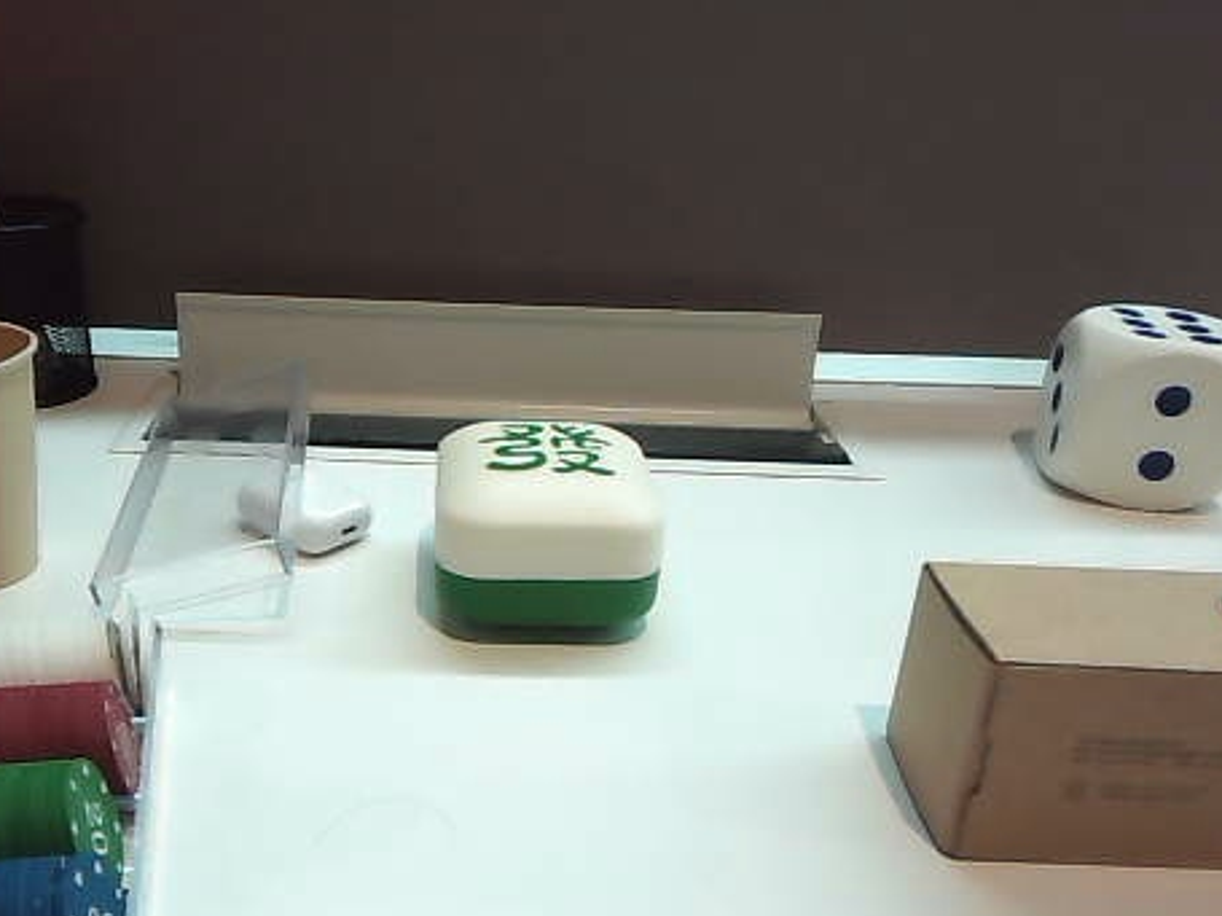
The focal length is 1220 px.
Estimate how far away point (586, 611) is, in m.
0.460
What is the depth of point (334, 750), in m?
0.402
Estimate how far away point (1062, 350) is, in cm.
62.3
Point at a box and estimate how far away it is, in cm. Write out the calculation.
Position in the image: (1089, 713)
Endpoints: (1089, 860), (1098, 570)
Apparent size = √((1098 − 1089)² + (860 − 570)²) = 290 px
True size ≈ 8.9 cm
Distance from the camera = focal length × true size ÷ apparent size = 1220 × 8.9 ÷ 290 = 37.4 cm
